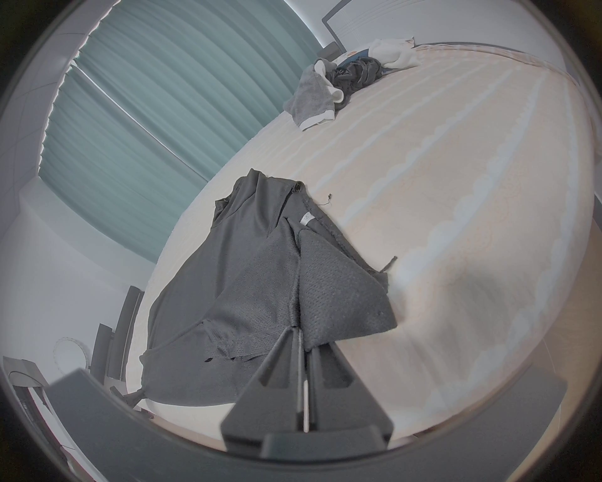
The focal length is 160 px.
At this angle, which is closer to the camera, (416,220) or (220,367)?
(416,220)

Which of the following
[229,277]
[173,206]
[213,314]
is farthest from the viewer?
[173,206]

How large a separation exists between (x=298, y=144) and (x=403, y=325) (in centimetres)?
38.5

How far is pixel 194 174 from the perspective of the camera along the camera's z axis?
1406 mm

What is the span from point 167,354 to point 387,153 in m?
0.447

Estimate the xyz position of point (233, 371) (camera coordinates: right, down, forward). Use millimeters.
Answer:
(-63, 122, 120)

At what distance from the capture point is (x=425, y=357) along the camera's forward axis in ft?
0.204

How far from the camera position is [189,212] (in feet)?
2.996

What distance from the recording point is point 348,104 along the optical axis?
1.073ft

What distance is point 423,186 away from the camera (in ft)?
0.378

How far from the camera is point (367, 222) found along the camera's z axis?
13.4 cm

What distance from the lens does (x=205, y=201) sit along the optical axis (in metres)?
0.725

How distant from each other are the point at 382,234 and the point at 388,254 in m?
0.018

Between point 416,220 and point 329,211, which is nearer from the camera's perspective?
point 416,220

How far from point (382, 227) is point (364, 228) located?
0.050ft

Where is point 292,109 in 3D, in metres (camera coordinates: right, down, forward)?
(-0.024, -0.372, 0.386)

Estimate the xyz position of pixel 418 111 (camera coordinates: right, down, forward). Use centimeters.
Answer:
(17.4, -19.0, 16.6)

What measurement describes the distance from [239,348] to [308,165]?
0.875ft

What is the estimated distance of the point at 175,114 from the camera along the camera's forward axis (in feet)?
3.226

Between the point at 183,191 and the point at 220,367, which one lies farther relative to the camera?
the point at 183,191

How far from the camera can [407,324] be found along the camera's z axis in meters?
0.078

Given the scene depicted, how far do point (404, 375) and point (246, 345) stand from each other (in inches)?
4.86

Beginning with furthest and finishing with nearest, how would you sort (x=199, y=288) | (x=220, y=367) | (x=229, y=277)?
(x=199, y=288) > (x=229, y=277) > (x=220, y=367)
